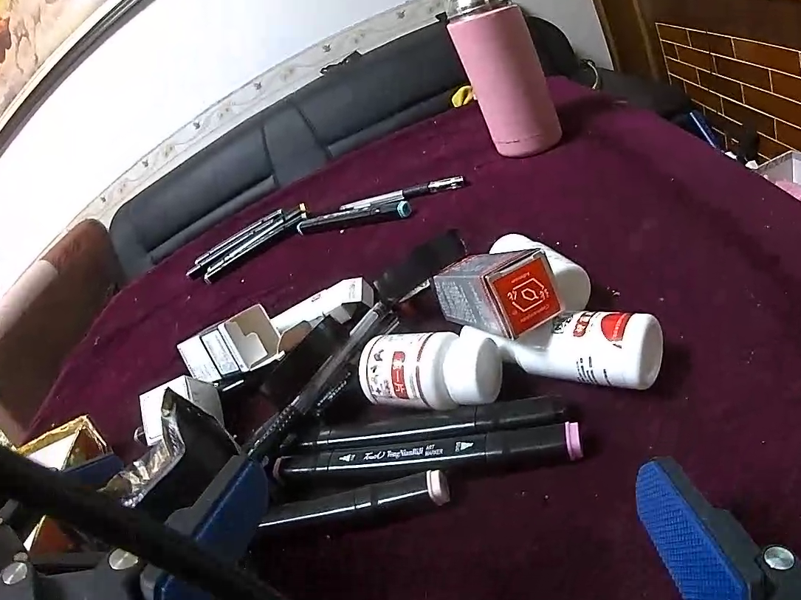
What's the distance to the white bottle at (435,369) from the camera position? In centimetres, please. 19.8 centimetres.
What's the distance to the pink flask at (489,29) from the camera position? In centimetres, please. 32.5 centimetres.
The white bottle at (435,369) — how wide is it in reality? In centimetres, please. 3.5 centimetres.
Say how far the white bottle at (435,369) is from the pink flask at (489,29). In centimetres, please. 30.5 centimetres.
